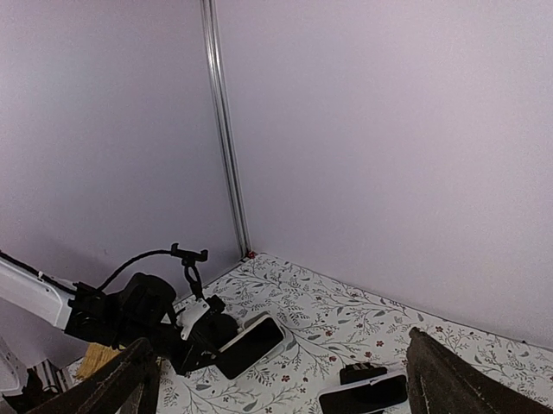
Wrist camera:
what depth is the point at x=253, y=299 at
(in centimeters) Roughly 75.4 cm.
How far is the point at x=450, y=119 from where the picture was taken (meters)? Somewhere near 0.459 m.
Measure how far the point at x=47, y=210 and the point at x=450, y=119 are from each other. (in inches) 34.0 in
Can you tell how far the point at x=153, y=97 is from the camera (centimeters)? Roughly 68.4 cm.
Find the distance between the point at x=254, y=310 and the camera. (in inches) 28.0 in.
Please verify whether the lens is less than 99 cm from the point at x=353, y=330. yes
